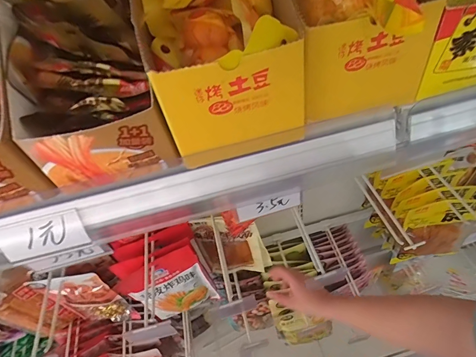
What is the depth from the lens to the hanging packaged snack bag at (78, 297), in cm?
74.4
